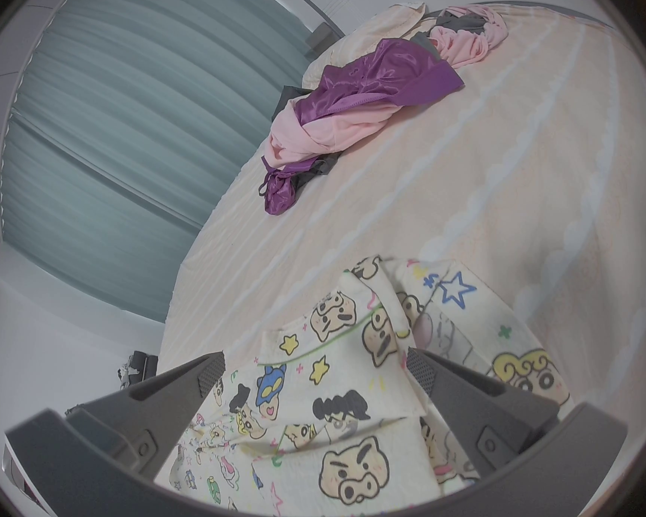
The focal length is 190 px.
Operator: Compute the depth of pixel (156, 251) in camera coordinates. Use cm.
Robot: I'd estimate 140.2 cm.
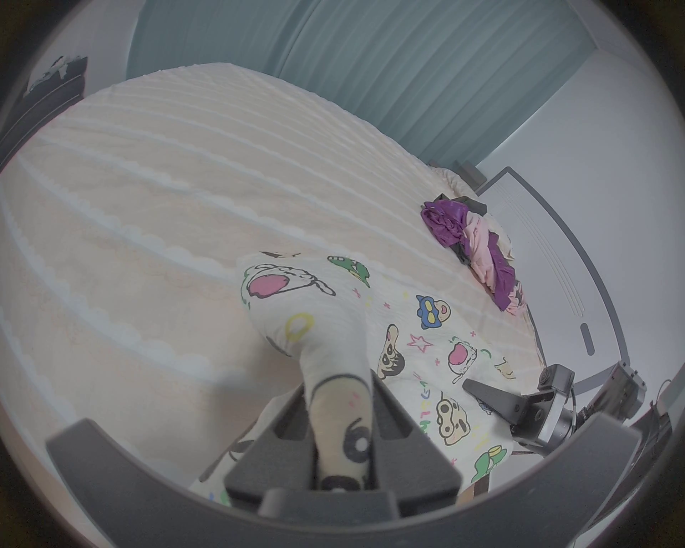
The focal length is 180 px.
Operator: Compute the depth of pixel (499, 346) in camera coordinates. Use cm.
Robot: I'd estimate 35.4 cm.
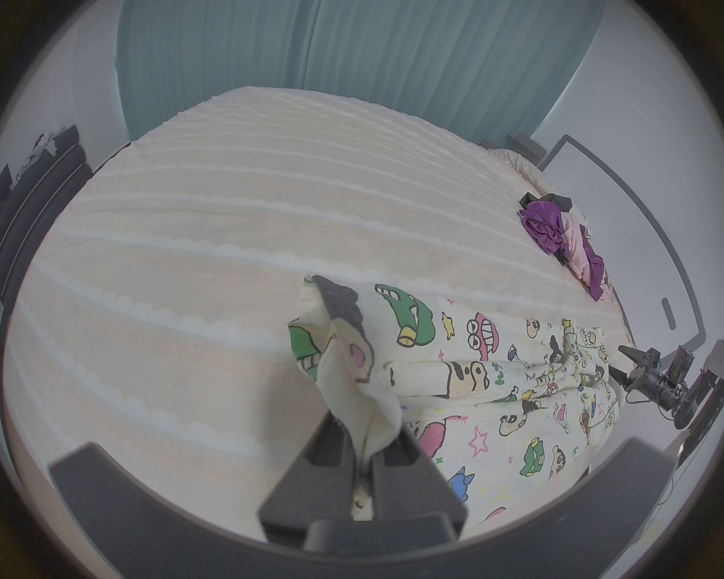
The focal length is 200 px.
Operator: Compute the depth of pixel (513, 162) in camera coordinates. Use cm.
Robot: I'd estimate 85.8 cm.
